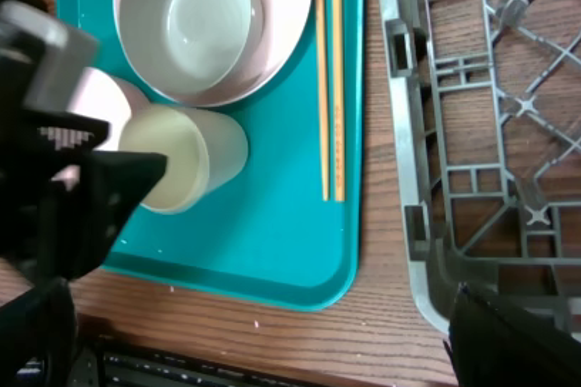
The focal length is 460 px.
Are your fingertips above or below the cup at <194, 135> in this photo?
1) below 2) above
1
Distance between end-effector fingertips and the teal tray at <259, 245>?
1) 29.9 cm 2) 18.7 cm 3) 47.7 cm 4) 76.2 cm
1
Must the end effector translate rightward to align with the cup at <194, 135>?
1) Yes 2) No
2
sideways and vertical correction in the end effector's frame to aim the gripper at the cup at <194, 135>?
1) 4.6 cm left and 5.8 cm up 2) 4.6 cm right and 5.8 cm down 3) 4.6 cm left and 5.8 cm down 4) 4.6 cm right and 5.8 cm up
3
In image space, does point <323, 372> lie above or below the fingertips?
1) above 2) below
2
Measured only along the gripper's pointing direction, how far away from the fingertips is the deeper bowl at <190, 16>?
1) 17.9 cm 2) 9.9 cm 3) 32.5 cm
3
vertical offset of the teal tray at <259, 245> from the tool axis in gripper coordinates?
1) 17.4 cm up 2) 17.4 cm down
2
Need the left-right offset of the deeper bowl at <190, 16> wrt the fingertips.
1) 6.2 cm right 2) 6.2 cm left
2
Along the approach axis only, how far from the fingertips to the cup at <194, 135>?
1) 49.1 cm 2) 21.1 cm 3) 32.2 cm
2
